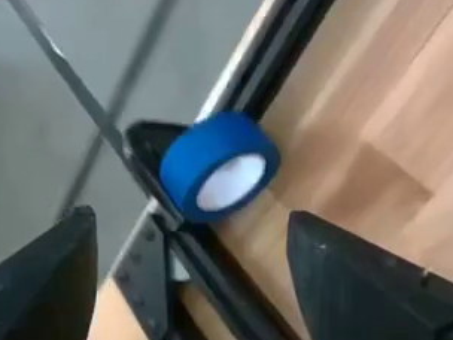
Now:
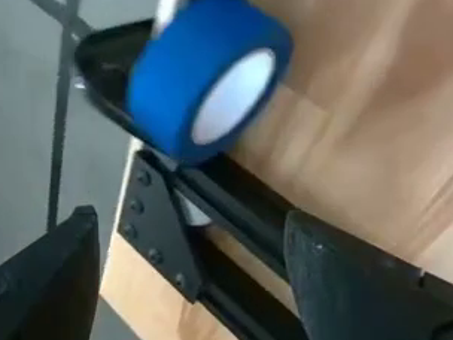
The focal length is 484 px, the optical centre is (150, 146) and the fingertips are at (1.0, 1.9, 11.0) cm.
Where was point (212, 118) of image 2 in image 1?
[214, 191]
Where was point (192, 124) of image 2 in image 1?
[199, 190]
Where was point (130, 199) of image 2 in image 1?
[132, 249]
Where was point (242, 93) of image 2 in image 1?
[239, 181]
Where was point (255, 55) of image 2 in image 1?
[253, 157]
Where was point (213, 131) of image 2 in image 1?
[213, 202]
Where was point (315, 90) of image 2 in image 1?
[287, 198]
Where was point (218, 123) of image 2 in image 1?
[218, 197]
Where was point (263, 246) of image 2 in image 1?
[227, 307]
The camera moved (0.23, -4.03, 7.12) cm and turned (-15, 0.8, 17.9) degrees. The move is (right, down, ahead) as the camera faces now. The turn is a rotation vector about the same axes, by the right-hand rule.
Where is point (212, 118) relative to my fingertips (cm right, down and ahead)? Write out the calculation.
In image 1: (214, 191)
Lens distortion: small
Without the rotation = (214, 191) rotated by (15, -0.8, -17.9) degrees = (199, 44)
Parallax in y = 44 − 118 = -74 px
Pixels from centre = 44 − 146 = -102 px
Depth = (focal length × move down − pixels from centre × move ahead) ÷ parallax = (484 × (-4.03) − (-102) × 7.12) ÷ (-74) = (-1950.52 − (-726.24)) ÷ (-74) = -1224.28 ÷ (-74) = 16.5 cm
Right of the camera = (x − centre x) × depth ÷ focal length = (212 − 150) × 16.5 ÷ 484 = 2.1 cm
Down from the camera = (y − centre y) × depth ÷ focal length = (118 − 146) × 16.5 ÷ 484 = -1.0 cm
From the fingertips = (right, down, depth) − fingertips = (2.1, -1.0, 16.5) − (1.0, 1.9, 11.0) = (1.1, -2.9, 5.5) cm
Between the fingers? no
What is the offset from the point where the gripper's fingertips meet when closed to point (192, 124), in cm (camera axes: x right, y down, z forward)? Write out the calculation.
In image 1: (199, 190)
Lens distortion: small
Without the rotation = (199, 190) rotated by (15, -0.8, -17.9) degrees = (184, 48)
Parallax in y = 48 − 124 = -76 px
Pixels from centre = 48 − 146 = -98 px
Depth = (focal length × move down − pixels from centre × move ahead) ÷ parallax = (484 × (-4.03) − (-98) × 7.12) ÷ (-76) = (-1950.52 − (-697.76)) ÷ (-76) = -1252.76 ÷ (-76) = 16.5 cm
Right of the camera = (x − centre x) × depth ÷ focal length = (192 − 150) × 16.5 ÷ 484 = 1.4 cm
Down from the camera = (y − centre y) × depth ÷ focal length = (124 − 146) × 16.5 ÷ 484 = -0.8 cm
From the fingertips = (right, down, depth) − fingertips = (1.4, -0.8, 16.5) − (1.0, 1.9, 11.0) = (0.4, -2.7, 5.5) cm
Between the fingers? no
